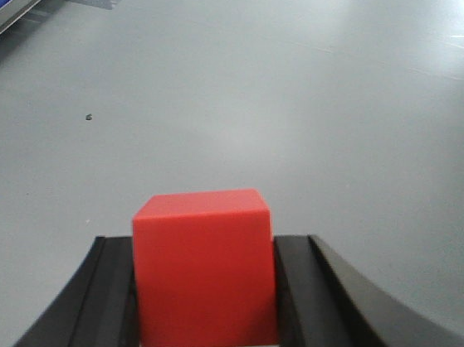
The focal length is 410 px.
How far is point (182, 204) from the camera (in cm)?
10.7
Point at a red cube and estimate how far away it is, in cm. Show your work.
Location: (203, 244)
Edge pixels: (136, 274), (273, 266)
Size in the image = sqrt((273 - 136)**2 + (274 - 266)**2) = 137 px
Physical size ~ 3.3 cm
Distance = focal length * physical size / size in the image = 410 * 3.3 / 137 = 9.9 cm
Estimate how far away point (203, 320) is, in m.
0.102
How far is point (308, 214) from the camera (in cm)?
127.2
